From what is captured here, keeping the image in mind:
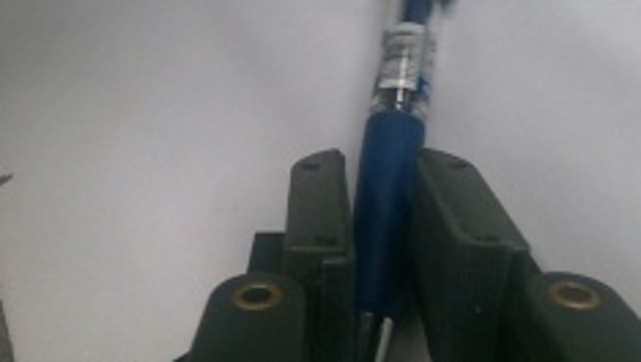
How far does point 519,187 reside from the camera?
0.385ft

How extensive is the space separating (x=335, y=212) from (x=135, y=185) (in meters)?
0.07

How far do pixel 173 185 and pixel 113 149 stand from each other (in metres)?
0.02

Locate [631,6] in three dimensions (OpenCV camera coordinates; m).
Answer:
(0.070, -0.039, 0.133)

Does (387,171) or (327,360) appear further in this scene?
(387,171)

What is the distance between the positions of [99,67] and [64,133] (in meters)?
0.02

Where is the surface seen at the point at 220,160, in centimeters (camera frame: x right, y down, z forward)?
(-2.2, -0.5, 13.0)

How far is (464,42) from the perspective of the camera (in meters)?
0.14

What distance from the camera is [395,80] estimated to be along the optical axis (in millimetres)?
123

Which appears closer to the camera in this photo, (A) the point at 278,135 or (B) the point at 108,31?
(A) the point at 278,135

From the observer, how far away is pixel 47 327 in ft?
0.39

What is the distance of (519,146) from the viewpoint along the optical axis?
0.12m

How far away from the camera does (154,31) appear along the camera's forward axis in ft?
0.50

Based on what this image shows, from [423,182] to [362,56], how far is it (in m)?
0.06

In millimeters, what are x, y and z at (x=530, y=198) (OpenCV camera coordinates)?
(40, 3, 116)

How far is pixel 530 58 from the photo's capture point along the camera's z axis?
0.13m

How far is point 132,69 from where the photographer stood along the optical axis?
5.76 inches

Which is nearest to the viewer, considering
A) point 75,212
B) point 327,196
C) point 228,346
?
point 228,346

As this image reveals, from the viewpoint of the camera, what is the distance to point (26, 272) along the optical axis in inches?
4.91

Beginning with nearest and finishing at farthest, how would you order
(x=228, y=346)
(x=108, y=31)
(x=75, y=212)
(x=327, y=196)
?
(x=228, y=346) < (x=327, y=196) < (x=75, y=212) < (x=108, y=31)

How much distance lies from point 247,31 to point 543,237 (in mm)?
84

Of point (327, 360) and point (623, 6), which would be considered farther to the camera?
point (623, 6)

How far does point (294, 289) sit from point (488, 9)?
0.321 feet
